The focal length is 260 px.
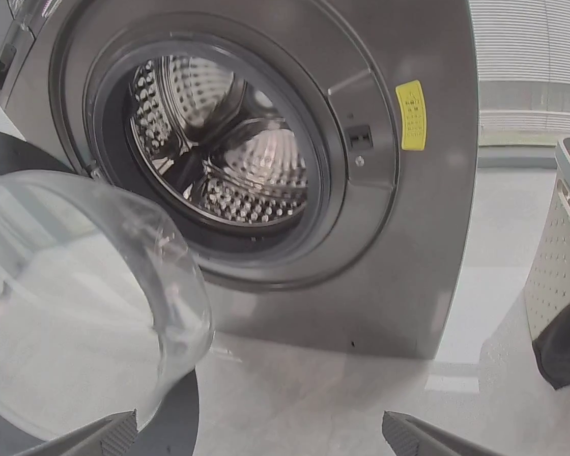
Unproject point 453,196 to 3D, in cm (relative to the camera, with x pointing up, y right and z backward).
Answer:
(3.4, 15.5, -22.9)

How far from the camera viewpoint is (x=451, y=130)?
0.193 m

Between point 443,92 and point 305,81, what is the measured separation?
0.105 m

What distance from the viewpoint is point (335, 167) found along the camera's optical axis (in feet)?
0.842

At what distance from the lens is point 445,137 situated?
198 millimetres

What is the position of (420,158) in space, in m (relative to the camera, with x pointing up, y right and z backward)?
(0.062, 0.115, -0.217)

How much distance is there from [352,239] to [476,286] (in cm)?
46.1

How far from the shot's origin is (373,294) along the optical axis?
361 mm

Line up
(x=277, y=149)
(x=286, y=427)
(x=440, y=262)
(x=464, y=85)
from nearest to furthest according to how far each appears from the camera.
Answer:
(x=464, y=85)
(x=440, y=262)
(x=286, y=427)
(x=277, y=149)

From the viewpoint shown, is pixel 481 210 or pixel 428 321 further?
pixel 481 210

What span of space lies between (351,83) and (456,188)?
0.418ft

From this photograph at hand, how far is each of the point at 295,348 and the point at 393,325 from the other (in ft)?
0.891

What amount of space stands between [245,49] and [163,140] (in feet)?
1.491

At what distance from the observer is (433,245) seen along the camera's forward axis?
27.2cm

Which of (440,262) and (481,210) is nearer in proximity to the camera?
(440,262)

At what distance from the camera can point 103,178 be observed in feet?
1.176

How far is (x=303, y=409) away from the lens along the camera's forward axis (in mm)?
466

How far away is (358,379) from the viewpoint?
0.483 meters

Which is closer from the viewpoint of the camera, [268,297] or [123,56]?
[123,56]

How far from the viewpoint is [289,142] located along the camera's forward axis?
57.2 cm

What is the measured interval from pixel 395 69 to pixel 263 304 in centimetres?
40.9

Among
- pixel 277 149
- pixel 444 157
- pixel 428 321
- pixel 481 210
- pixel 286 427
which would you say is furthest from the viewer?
pixel 481 210

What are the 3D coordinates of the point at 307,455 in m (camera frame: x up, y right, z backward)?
(-0.427, 0.056, -0.389)
